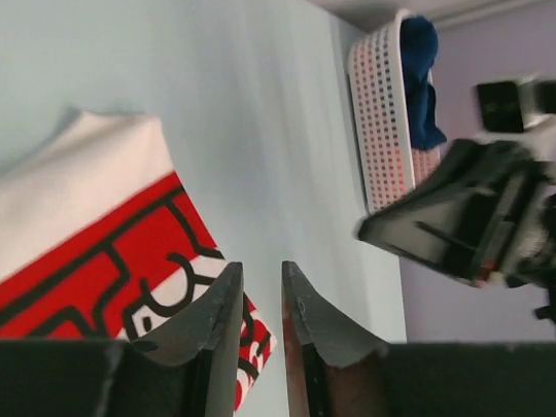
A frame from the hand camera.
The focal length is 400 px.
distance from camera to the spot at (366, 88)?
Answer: 61.9 cm
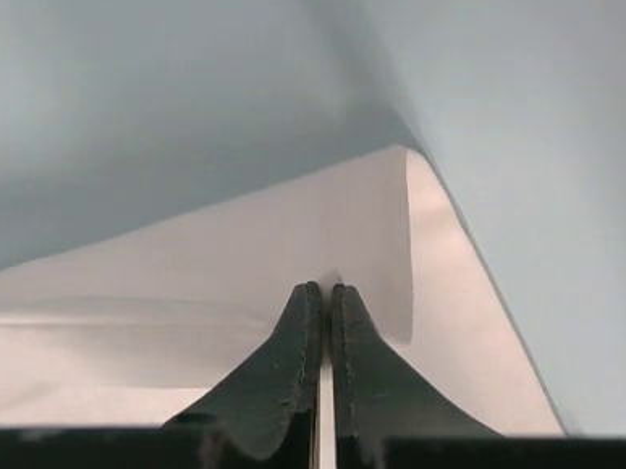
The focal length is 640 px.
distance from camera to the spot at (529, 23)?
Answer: 19.6 cm
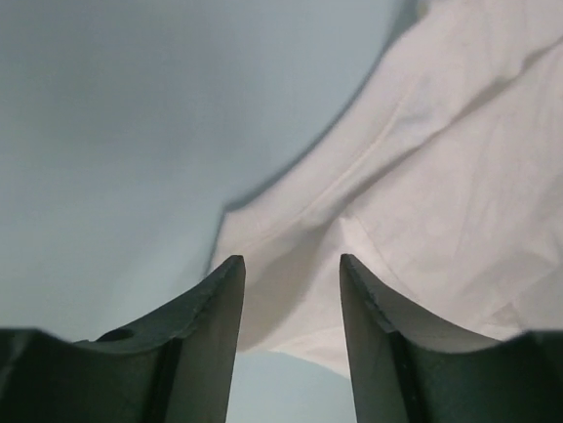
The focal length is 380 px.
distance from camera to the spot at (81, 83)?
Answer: 14.8 cm
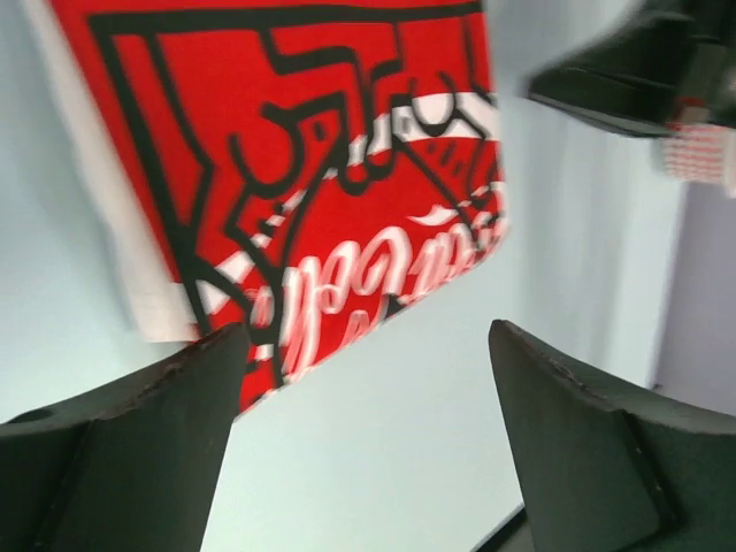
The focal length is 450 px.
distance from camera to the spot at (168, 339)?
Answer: 19.8 cm
